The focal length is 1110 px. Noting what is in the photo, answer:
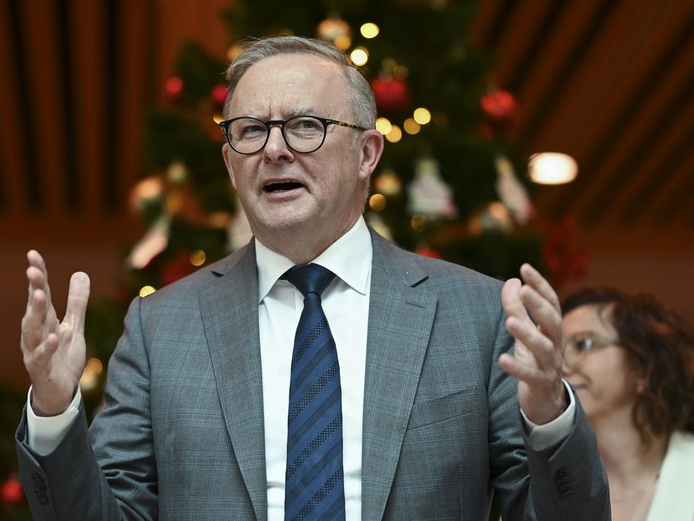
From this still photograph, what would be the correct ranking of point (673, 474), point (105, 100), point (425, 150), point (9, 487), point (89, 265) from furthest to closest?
1. point (89, 265)
2. point (105, 100)
3. point (9, 487)
4. point (425, 150)
5. point (673, 474)

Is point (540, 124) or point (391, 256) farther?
point (540, 124)

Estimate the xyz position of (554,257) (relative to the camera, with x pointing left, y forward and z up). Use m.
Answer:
(-0.72, 3.84, 0.01)

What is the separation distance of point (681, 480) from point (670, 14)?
14.9 feet

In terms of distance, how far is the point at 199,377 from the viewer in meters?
1.85

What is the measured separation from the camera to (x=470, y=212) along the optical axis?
395 cm

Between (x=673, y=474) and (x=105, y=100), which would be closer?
(x=673, y=474)

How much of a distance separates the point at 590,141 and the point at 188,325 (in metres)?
7.02

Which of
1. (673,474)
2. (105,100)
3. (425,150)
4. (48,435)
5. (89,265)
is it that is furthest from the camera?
(89,265)

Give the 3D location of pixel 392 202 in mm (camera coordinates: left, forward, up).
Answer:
(-160, 3917, 206)

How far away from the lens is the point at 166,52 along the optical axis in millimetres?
6920

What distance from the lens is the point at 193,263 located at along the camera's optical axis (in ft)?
12.7

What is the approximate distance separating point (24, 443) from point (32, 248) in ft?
29.5

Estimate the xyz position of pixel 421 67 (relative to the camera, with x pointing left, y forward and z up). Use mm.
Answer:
(-270, 3990, 696)

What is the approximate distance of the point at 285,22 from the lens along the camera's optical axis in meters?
3.95

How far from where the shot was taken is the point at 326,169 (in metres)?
1.87

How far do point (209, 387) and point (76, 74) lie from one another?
20.8ft

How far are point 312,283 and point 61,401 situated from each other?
0.49 metres

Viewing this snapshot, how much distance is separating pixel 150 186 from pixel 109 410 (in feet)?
8.38

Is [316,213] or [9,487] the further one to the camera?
[9,487]

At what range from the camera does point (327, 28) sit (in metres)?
3.79

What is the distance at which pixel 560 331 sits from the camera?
61.4 inches

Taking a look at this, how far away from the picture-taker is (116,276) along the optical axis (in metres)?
9.99
